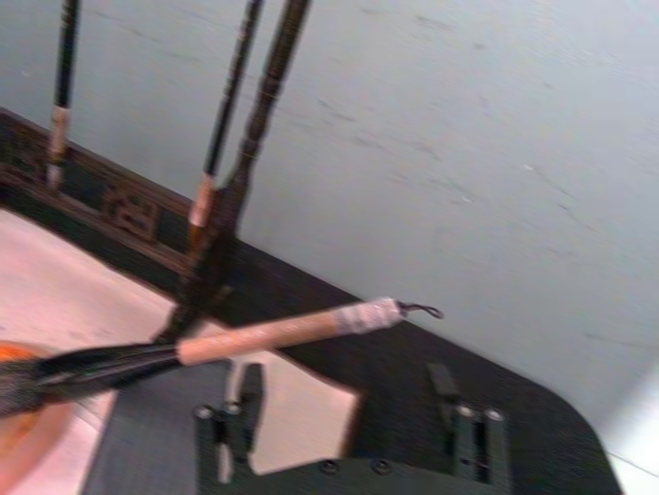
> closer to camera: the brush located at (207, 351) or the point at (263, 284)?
Should be the brush located at (207, 351).
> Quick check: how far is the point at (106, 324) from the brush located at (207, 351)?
It comes to 146 millimeters.
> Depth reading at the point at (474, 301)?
I'd say 444 millimeters.
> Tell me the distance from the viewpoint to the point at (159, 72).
Depth: 452 millimeters.
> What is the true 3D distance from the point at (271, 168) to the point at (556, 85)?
roughly 288 millimeters
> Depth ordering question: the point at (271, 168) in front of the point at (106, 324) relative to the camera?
Nope
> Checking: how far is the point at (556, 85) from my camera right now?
354 millimeters or so.
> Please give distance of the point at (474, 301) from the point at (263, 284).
230 millimeters
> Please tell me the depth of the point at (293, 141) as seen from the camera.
Looks like 436 millimeters.
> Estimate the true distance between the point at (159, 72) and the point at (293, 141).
Estimated: 173 millimeters.
